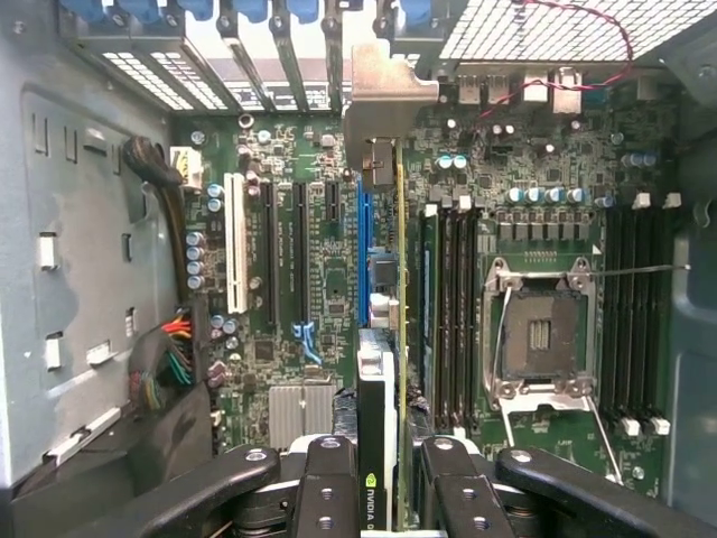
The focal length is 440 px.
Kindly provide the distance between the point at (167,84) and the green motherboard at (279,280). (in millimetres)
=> 127
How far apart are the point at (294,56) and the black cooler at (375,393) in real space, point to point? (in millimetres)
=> 148
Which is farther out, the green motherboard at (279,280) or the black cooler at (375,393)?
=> green motherboard
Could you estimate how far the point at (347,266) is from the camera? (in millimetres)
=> 286
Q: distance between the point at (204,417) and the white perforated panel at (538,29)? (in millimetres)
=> 269
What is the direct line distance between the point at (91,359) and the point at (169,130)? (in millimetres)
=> 151
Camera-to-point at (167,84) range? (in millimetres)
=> 220
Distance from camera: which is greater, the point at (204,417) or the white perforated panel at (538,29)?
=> point at (204,417)
